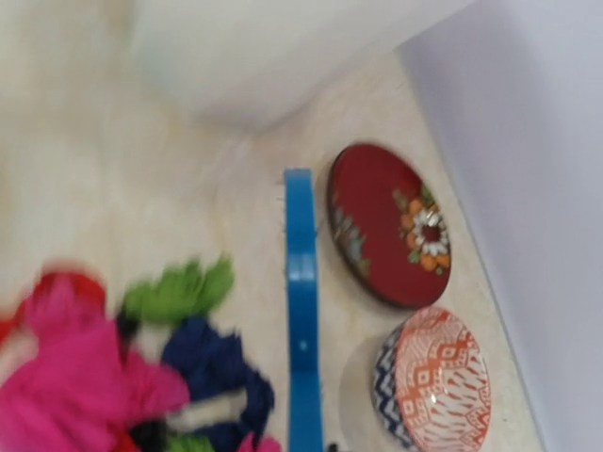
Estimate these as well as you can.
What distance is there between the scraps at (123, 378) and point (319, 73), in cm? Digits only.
21.7
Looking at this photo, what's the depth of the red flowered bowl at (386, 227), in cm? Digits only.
43.5
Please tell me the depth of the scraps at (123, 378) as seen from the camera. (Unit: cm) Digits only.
23.1
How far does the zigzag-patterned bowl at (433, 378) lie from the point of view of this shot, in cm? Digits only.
38.6
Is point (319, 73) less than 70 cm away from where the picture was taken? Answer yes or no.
yes
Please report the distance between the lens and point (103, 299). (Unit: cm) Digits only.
26.0
